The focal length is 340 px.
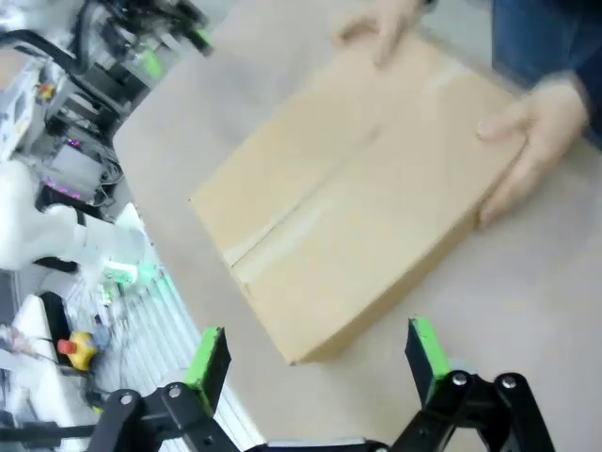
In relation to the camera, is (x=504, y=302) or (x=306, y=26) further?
(x=306, y=26)

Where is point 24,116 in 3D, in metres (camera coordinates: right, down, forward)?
(-1.637, -0.695, 1.457)

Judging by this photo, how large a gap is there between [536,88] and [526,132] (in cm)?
5.0

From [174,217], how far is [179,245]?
0.054 metres

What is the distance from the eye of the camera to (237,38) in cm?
65.0

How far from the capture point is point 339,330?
300 millimetres

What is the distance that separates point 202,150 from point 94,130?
1828 mm

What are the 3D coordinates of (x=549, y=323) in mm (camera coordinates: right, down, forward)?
(277, 100, 301)

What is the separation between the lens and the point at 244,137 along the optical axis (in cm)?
54.7

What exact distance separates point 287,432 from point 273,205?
28.1 cm

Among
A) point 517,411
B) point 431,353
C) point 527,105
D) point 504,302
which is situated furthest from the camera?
point 504,302

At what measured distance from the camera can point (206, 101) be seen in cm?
61.9

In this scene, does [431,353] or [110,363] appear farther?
[110,363]

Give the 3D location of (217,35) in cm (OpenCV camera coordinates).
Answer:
(-19.5, -46.1, 68.7)

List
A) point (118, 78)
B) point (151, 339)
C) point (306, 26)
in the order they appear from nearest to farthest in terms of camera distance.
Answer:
point (306, 26)
point (151, 339)
point (118, 78)

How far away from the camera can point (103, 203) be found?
2.090 metres

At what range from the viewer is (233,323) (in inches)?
17.97

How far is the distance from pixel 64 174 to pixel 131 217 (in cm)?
164.5

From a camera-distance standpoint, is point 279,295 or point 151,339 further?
point 151,339

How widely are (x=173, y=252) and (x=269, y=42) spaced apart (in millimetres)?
438

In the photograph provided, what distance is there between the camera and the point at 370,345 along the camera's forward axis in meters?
0.378

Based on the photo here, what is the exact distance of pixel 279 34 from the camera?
59.6 centimetres

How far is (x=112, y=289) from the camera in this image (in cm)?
70.3
